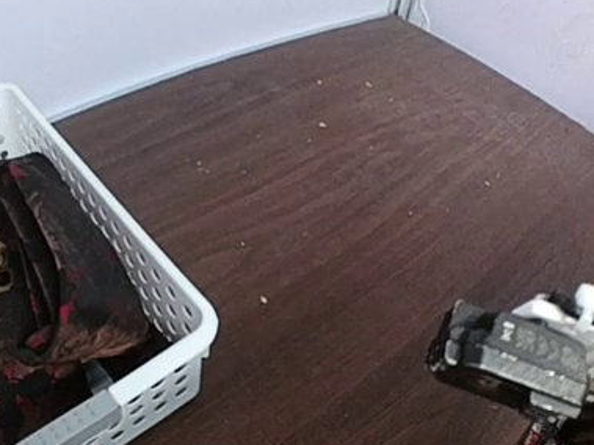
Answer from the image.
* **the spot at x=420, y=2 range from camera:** 81.5 centimetres
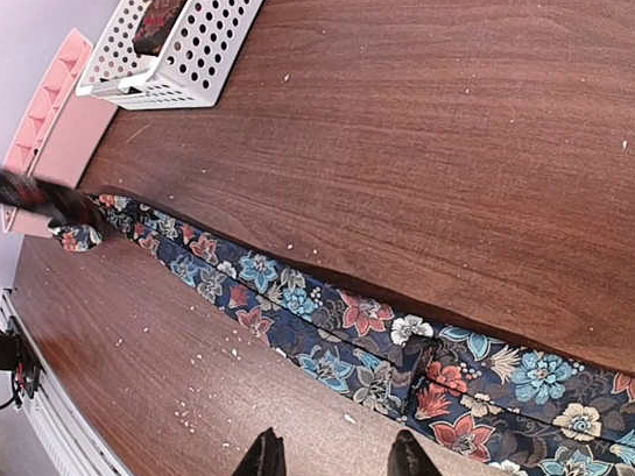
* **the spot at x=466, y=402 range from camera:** 18.9 centimetres
